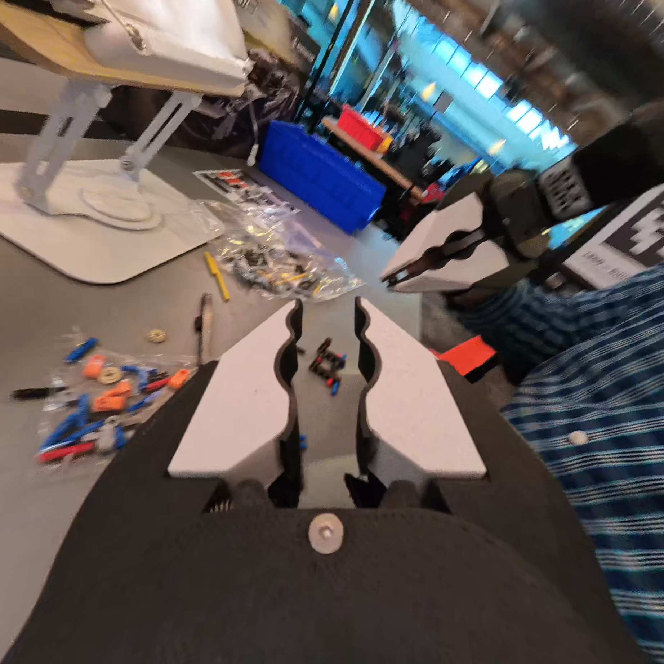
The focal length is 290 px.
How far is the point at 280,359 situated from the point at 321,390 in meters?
0.223

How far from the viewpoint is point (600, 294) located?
1.208ft

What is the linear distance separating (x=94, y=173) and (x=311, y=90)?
3.820 m

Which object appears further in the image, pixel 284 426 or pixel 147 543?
pixel 284 426

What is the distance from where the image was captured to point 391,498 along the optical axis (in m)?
0.057

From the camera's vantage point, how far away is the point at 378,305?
530 mm

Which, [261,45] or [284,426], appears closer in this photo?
[284,426]

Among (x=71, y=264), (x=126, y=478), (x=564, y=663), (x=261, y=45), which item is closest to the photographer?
(x=564, y=663)

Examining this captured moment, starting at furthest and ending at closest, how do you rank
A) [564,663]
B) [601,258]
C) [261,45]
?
[601,258] > [261,45] > [564,663]

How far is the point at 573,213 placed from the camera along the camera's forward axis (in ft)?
0.722

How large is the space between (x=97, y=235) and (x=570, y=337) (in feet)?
1.774

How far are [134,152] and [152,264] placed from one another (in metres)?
0.168

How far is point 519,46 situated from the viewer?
4.883 m

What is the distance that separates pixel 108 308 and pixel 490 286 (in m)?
0.308

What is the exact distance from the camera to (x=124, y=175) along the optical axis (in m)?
0.360

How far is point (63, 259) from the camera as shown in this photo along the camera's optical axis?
0.245 m

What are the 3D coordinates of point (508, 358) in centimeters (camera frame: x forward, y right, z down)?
(39.7, 24.0, 3.7)

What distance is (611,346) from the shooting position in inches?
11.12

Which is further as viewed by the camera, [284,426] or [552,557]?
[284,426]

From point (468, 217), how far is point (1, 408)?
0.322 m

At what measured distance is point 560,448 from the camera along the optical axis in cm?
24.7

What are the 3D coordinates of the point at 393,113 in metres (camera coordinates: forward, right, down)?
(3.164, 0.667, -2.367)

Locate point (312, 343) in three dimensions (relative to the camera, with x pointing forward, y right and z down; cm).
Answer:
(35.6, -2.4, 1.5)
